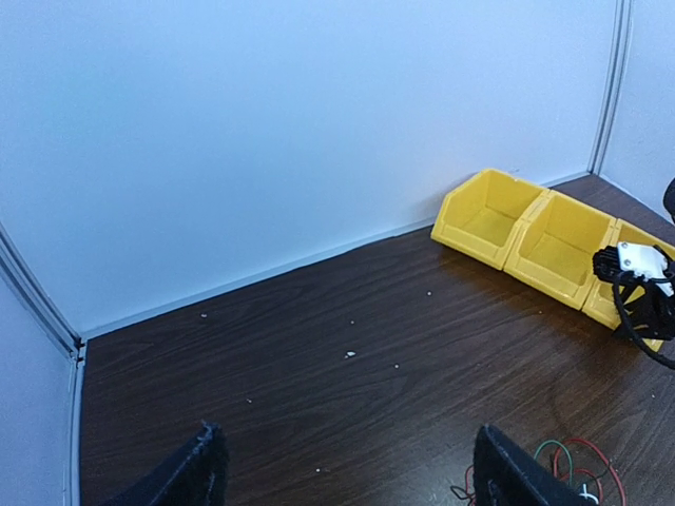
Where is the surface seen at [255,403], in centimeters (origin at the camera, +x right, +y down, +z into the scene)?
(-9.9, 15.2, 35.9)

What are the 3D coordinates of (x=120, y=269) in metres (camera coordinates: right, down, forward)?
(-0.321, 0.008, 0.437)

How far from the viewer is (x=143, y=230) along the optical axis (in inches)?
16.64

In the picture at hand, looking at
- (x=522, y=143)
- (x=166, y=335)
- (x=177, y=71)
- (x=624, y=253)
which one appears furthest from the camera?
(x=522, y=143)

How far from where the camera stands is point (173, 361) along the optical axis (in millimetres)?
406

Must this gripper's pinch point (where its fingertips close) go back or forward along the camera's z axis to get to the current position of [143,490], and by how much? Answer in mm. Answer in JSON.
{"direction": "back", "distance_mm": 37}

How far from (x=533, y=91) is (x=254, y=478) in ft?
2.378

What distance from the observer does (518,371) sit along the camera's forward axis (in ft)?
1.179

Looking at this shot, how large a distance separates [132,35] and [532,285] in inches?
22.82

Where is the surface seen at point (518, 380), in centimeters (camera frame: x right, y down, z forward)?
(19.2, 13.0, 35.1)

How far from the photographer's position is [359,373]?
38.1 cm

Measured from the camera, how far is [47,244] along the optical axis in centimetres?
36.5

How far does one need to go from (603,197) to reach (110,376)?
37.68 inches

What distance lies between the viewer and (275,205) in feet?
1.591

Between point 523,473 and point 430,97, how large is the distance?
1.691 feet

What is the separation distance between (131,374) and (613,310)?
0.619 m

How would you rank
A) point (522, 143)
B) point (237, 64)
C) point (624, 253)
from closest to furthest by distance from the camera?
point (624, 253)
point (237, 64)
point (522, 143)

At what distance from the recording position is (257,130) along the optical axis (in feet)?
1.359

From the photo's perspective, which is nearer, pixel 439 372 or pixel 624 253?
pixel 624 253

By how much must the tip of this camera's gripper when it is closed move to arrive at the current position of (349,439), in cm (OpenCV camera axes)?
(0.2, 12.0, 22.9)

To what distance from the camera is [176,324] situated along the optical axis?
0.455m

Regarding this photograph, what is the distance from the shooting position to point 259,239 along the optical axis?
0.505 metres

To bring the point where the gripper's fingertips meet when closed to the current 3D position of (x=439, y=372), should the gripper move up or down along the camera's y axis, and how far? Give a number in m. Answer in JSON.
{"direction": "down", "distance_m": 0.068}

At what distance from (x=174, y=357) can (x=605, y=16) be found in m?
1.023

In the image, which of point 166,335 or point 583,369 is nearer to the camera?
point 583,369

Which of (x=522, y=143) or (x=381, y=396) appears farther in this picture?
(x=522, y=143)

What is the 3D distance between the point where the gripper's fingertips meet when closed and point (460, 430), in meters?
0.275
